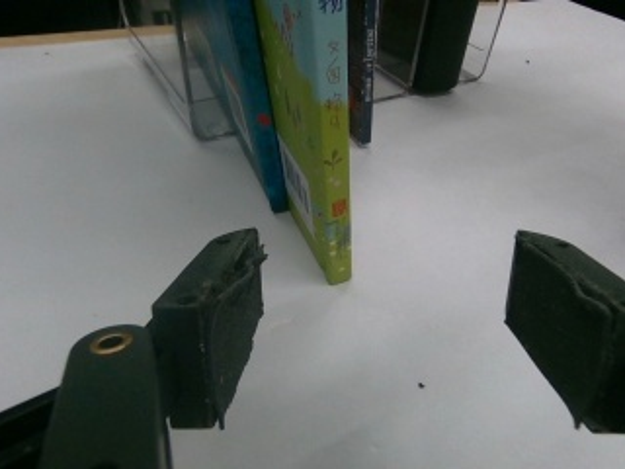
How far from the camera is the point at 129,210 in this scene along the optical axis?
0.205 meters

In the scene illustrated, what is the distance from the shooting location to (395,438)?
133mm

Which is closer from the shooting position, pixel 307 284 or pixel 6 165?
pixel 307 284

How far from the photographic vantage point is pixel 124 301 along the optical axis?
0.167 m

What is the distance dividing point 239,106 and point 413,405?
144 millimetres

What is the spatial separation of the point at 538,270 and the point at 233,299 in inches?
2.39

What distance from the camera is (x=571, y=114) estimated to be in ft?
1.009

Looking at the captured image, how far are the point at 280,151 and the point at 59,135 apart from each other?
0.144 m

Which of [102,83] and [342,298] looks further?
[102,83]

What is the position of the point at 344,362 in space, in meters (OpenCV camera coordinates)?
(0.012, 0.046, 0.152)

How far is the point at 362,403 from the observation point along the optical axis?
0.463 feet

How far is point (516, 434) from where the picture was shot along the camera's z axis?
135mm

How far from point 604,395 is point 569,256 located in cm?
2.6

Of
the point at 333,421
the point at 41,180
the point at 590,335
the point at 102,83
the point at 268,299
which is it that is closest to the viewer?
the point at 590,335

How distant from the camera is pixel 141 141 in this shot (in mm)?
247

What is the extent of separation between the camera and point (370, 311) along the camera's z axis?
0.168 meters

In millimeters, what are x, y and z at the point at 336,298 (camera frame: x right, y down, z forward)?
(10, 26, 173)

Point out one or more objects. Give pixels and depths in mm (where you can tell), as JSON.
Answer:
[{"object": "clear holder", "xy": [159, 79]}, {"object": "green-spined book", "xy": [321, 126], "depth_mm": 120}]
